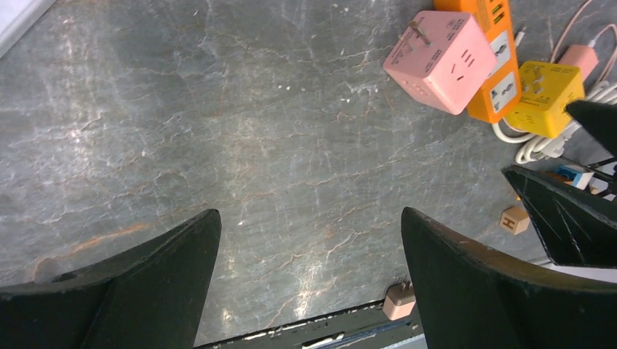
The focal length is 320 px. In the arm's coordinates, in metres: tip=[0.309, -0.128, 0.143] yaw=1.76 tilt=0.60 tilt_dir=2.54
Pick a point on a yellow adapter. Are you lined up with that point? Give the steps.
Yellow adapter: pixel (551, 80)
Going straight down, the gripper lands at: (238, 131)
Error right in the image ≈ 0.337 m
Error up in the image ≈ 0.020 m
Image right, in the arm's axes = (cos(yaw), sin(yaw)) = (cos(1.76), sin(1.76)) = (-0.188, 0.982)
Image up, in the arm's axes = (-sin(yaw), cos(yaw)) = (-0.982, -0.188)
Move = error right * image right + error up * image up = 0.337 * (-0.188, 0.982) + 0.020 * (-0.982, -0.188) = (-0.083, 0.327) m
New position = tip + move = (0.309, -0.128) + (-0.083, 0.327) = (0.226, 0.199) m
Distance to move = sqrt((-0.083)^2 + 0.327^2) = 0.337 m
Lined up (within 0.02 m)? 0.337 >= 0.02, so no
